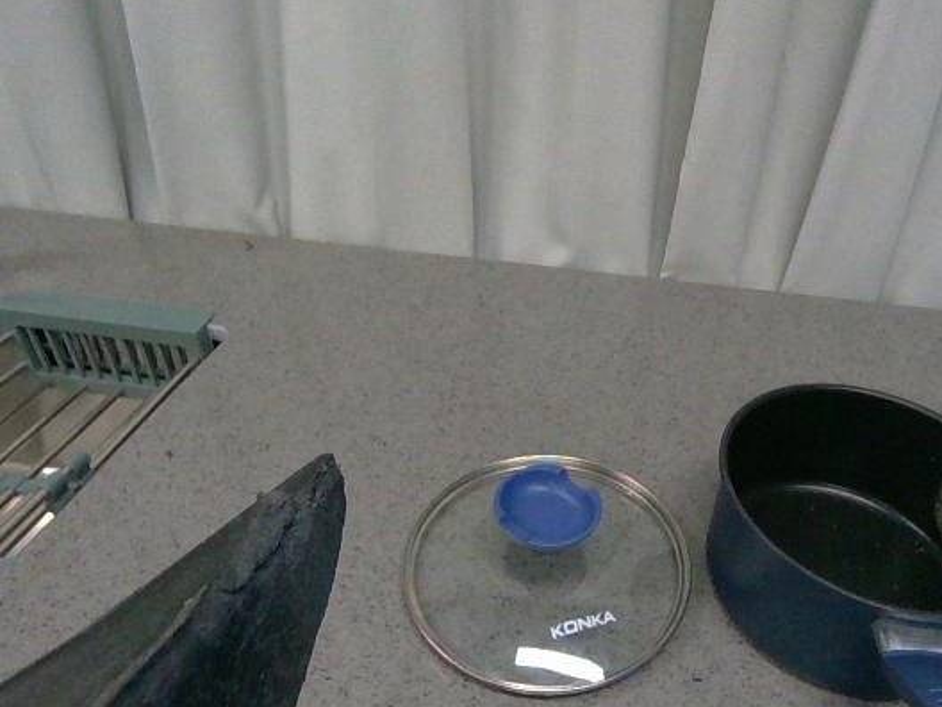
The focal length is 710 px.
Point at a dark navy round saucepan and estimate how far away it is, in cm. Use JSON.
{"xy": [826, 557], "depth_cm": 43.9}
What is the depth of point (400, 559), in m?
0.43
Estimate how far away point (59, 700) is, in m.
0.06
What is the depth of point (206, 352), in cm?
62.2
